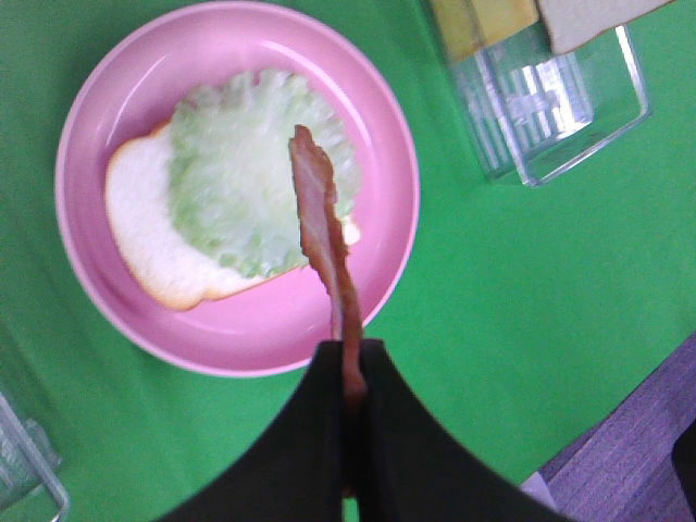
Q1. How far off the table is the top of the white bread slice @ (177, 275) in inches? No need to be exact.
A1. Approx. 1 inch

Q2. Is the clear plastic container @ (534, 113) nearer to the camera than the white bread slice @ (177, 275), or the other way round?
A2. The white bread slice

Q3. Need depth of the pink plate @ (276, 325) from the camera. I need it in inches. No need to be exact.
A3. Approx. 13 inches

